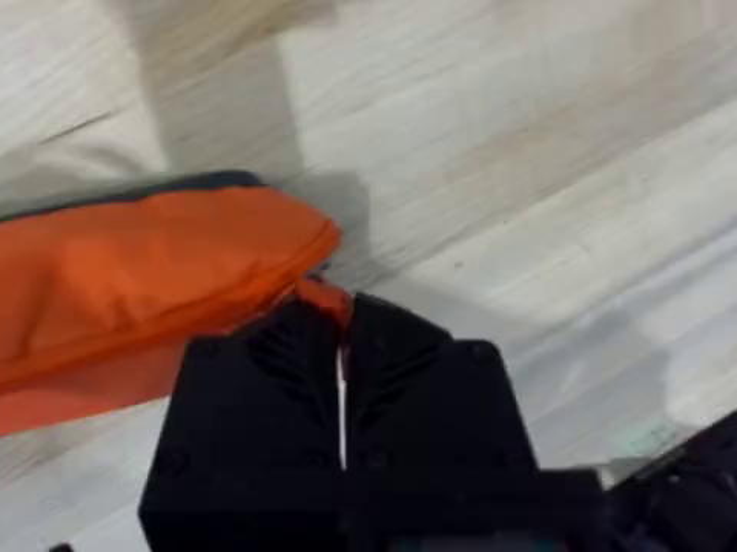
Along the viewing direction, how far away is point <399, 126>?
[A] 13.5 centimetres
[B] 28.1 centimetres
[B]
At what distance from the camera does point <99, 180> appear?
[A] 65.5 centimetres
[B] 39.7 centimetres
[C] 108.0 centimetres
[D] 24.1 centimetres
[D]
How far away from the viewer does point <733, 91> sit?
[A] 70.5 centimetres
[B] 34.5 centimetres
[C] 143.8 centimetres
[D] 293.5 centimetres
[B]
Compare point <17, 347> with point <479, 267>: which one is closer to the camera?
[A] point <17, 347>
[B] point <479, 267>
[A]
